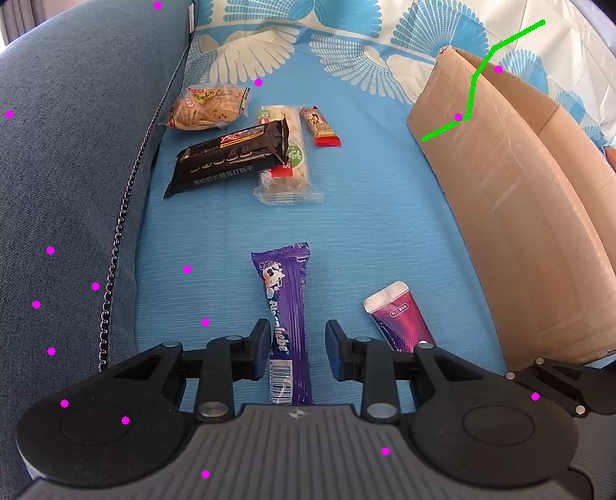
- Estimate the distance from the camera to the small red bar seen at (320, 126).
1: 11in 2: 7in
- 1: 11in
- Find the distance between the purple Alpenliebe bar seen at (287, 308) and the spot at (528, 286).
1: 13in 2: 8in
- 2: 8in
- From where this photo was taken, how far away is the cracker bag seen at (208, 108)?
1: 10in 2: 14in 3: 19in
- 1: 10in
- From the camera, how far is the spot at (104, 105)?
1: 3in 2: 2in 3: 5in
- 3: 5in
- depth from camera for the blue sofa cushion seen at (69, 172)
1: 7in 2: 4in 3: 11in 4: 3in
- 2: 4in
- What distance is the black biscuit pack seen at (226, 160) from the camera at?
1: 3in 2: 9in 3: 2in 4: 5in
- 2: 9in
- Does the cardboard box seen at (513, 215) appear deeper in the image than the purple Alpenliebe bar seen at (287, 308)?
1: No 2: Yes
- 2: Yes
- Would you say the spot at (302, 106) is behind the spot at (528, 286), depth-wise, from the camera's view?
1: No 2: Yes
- 2: Yes
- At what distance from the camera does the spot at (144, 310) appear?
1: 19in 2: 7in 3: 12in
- 2: 7in
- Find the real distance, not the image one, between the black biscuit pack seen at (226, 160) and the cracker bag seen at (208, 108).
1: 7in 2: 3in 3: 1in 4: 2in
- 2: 3in
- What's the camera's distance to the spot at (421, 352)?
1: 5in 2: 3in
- 2: 3in
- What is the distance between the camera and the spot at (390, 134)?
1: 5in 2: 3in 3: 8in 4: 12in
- 4: 12in
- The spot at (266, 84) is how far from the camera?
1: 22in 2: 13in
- 2: 13in
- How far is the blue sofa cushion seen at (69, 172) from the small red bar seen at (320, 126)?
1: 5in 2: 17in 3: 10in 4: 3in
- 3: 10in
